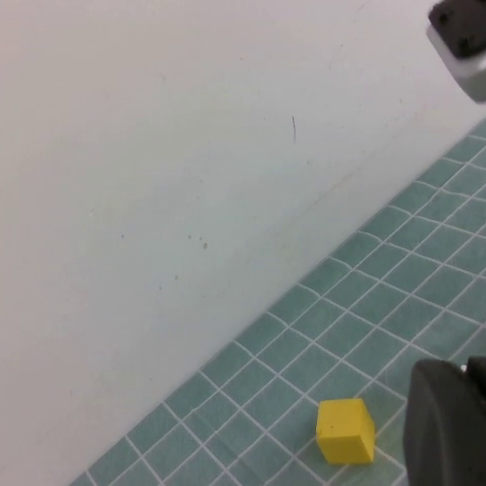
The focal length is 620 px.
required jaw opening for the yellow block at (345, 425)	47 mm
